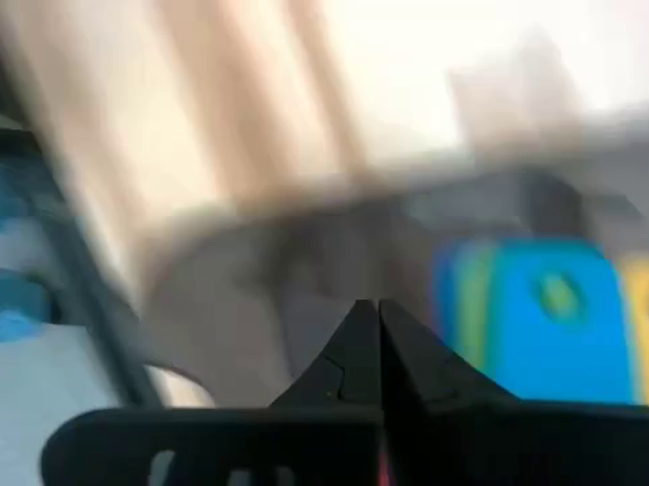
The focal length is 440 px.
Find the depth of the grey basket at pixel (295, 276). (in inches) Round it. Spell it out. Six inches
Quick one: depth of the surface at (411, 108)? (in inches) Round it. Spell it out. Six inches
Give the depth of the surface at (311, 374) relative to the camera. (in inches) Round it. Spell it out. Three inches
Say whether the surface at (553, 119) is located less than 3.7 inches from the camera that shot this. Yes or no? No
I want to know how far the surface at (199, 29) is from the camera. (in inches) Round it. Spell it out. Six inches
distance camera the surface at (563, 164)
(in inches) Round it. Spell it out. Six inches
